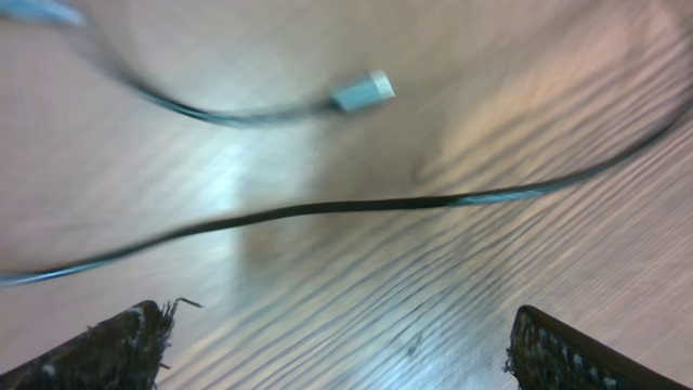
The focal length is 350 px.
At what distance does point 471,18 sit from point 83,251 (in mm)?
245

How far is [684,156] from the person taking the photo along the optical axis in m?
0.211

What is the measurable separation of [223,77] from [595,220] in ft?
0.754

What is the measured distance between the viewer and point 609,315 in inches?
8.56

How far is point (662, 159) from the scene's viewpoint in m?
0.210

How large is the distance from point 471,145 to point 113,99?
0.194 metres

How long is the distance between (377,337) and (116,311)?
0.147 metres

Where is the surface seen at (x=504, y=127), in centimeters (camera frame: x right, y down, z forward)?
(9.2, -3.8, 20.0)

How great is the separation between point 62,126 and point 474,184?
22.4cm

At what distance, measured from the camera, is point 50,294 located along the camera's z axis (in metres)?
0.187

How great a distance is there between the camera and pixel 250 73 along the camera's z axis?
185mm

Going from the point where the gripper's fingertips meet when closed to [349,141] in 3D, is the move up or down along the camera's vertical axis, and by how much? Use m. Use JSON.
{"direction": "up", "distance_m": 0.063}

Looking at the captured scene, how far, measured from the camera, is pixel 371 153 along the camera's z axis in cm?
19.5

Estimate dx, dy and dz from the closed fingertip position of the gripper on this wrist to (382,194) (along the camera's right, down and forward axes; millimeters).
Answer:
(22, -34, 103)

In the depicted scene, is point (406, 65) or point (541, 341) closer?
point (541, 341)

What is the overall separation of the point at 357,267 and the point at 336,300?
23 millimetres

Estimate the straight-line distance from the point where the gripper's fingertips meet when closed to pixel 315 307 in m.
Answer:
0.111

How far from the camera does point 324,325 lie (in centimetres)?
20.2

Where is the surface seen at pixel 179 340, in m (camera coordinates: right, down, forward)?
(-0.092, 0.083, 0.196)

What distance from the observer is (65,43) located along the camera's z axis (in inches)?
6.91

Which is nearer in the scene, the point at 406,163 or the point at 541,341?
the point at 541,341

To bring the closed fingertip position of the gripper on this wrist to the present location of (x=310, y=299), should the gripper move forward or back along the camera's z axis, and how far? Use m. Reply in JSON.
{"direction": "forward", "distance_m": 0.105}

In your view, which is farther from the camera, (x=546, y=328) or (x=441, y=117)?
(x=441, y=117)

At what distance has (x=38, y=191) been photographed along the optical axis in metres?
0.182

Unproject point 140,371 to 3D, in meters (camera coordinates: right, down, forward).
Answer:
(-0.048, 0.042, 0.082)
